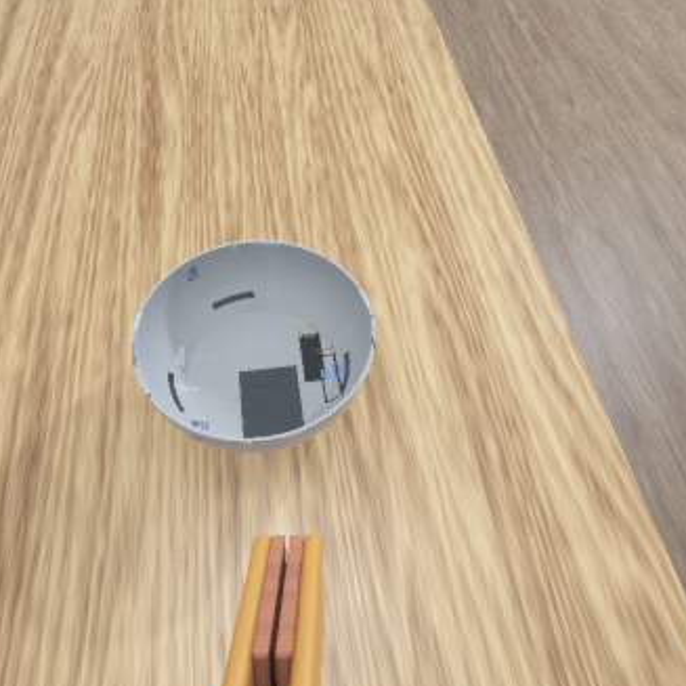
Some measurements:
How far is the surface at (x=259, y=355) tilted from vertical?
90 degrees
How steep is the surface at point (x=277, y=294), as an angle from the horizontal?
48 degrees
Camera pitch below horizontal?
57 degrees
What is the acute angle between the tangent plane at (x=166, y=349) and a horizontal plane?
55 degrees
